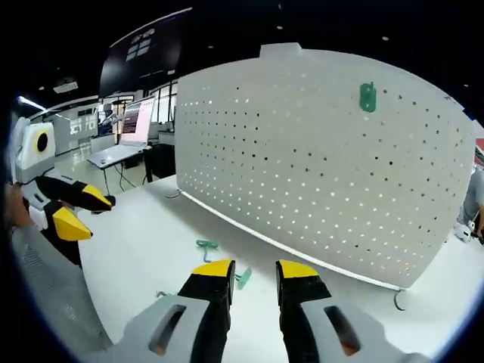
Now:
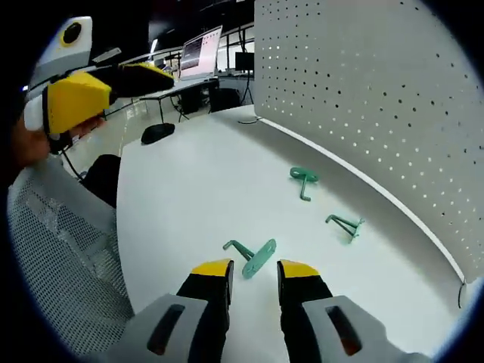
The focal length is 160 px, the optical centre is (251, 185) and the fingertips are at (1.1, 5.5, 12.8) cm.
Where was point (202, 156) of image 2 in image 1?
[136, 230]
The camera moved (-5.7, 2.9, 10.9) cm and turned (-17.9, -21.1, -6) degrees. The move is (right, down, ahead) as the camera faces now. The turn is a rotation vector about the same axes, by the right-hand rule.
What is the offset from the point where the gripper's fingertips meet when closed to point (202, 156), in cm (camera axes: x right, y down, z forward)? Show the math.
Same point in image 1: (136, 230)
Lens distortion: too large to triangulate
Depth ≈ 28.1 cm
Right of the camera ≈ -9.1 cm
Down from the camera ≈ -5.2 cm
From the fingertips = (right, down, depth) − fingertips = (-9.1, -5.2, 28.1) − (1.1, 5.5, 12.8) = (-10.2, -10.7, 15.3) cm
Would the fingertips close on that exact spot? no
